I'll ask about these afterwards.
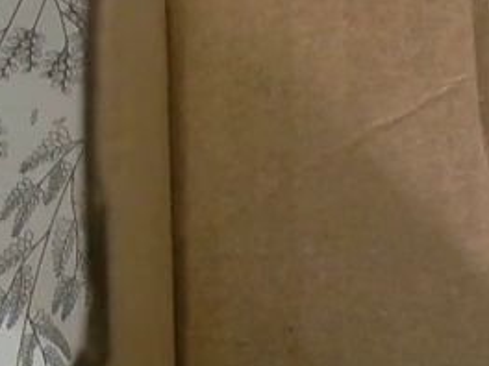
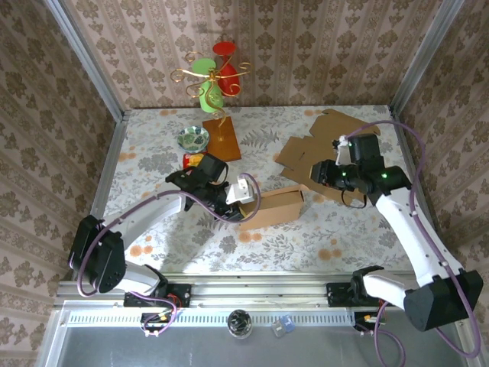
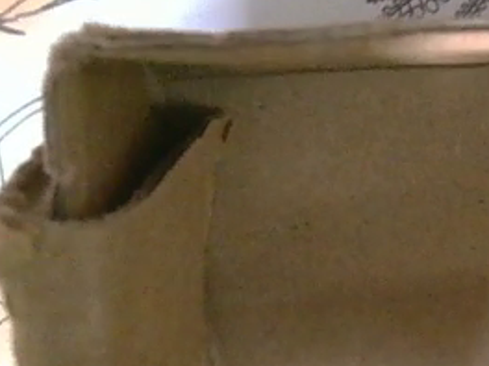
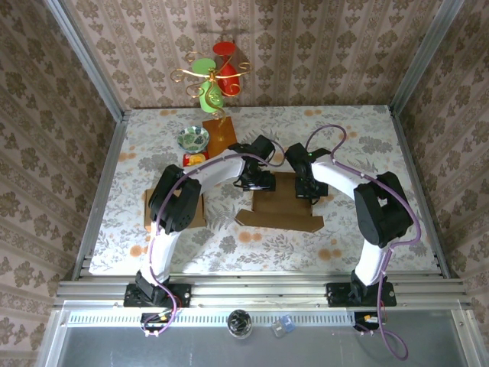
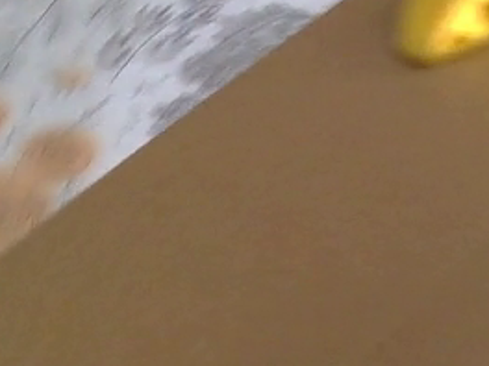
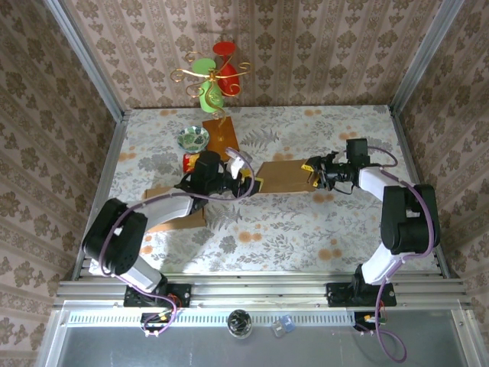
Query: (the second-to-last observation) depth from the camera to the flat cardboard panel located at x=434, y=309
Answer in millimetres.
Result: Depth: 152 mm.
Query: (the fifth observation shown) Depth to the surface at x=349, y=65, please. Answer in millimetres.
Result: It's roughly 227 mm from the lens.
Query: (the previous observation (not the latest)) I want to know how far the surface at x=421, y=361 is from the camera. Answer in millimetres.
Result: That's 145 mm.
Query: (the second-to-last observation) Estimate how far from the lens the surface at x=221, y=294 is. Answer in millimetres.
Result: Depth: 180 mm.
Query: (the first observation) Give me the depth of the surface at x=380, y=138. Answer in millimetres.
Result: About 76 mm.
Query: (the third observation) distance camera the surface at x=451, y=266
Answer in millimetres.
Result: The camera is 103 mm from the surface at x=451, y=266.
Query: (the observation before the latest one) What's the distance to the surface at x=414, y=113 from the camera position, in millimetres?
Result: The surface at x=414, y=113 sits about 199 mm away.
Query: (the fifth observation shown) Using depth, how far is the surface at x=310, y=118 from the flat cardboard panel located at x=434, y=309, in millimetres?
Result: ~81 mm
